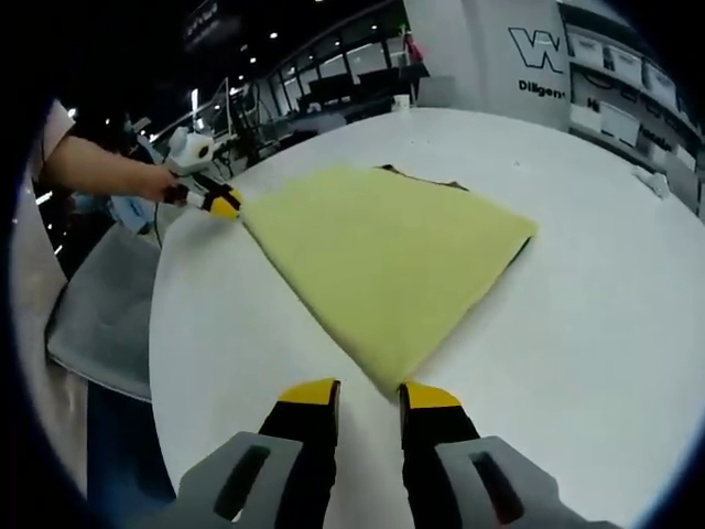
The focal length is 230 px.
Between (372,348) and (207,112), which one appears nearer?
(372,348)

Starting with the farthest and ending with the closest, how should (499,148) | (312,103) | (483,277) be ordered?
(312,103) → (499,148) → (483,277)

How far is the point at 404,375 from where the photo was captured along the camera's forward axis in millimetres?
121

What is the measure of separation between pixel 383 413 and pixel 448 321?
0.068m

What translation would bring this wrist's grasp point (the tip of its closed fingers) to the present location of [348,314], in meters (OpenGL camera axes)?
(-0.023, 0.028, -0.035)

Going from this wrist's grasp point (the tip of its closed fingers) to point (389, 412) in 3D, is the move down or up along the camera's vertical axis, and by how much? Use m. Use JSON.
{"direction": "down", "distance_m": 0.023}

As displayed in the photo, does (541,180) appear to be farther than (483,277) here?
Yes

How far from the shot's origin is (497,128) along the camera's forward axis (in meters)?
0.493

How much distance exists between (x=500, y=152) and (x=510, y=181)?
14.3 cm

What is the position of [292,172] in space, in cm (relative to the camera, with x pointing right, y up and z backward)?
(-16.2, 23.0, -46.4)

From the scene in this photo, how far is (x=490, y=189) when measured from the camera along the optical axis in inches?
10.14

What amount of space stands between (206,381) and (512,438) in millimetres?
226

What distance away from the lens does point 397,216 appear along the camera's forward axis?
233 millimetres

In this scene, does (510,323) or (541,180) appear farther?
(541,180)

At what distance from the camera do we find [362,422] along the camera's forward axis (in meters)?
0.116

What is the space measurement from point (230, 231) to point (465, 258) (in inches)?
13.35

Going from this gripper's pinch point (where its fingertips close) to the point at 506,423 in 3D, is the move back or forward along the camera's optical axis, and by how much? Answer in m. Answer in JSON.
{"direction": "back", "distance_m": 0.034}

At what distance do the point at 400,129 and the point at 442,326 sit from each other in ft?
2.058

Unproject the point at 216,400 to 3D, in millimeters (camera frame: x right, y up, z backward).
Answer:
(-117, -98, -137)

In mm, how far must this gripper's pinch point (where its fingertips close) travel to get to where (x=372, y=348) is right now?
17

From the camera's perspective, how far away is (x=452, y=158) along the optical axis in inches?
13.66

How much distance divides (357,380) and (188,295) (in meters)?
0.250

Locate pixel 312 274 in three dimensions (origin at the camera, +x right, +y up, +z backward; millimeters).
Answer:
(-47, 1, -203)

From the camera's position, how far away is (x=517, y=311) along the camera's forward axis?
141 millimetres

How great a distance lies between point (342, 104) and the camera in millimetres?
2087

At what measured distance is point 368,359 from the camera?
5.41 inches

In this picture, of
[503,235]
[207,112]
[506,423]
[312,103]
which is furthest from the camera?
[207,112]
